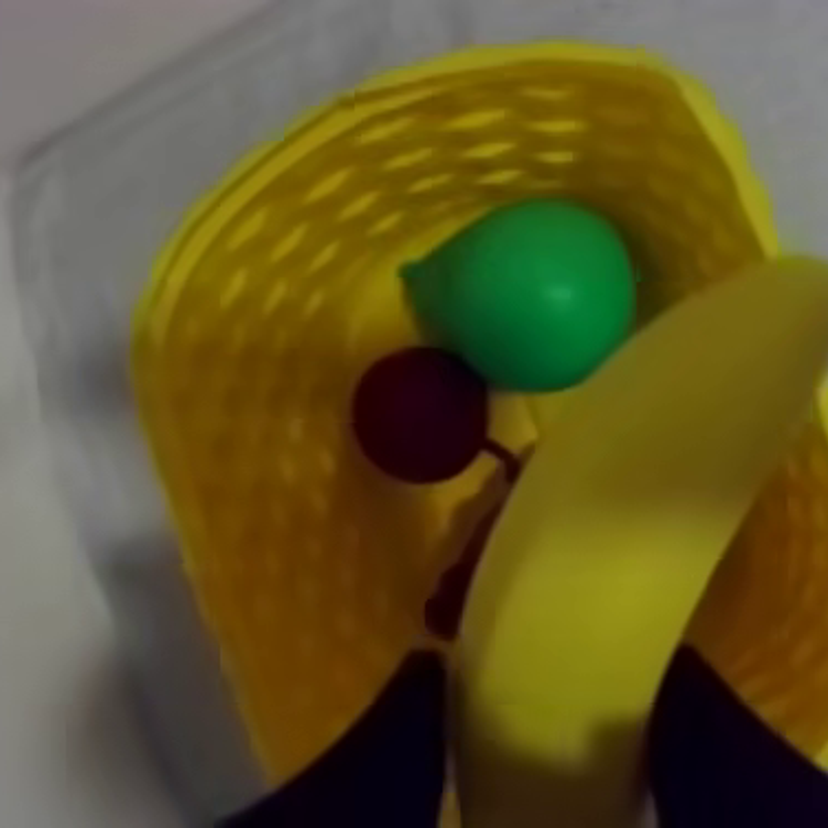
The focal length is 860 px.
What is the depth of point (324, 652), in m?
0.280
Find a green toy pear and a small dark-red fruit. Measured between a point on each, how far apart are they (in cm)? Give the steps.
Green toy pear: at (529, 293), depth ≈ 27.5 cm
Small dark-red fruit: at (417, 410), depth ≈ 30.0 cm
Difference across the image ≈ 5.5 cm
Depth difference = 30.0 − 27.5 = 2.5 cm
Straight-line distance = √(difference across the image² + depth difference²) = √(5.5² + 2.5²) = 6.0 cm
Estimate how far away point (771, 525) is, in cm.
28.3
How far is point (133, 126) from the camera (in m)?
0.377
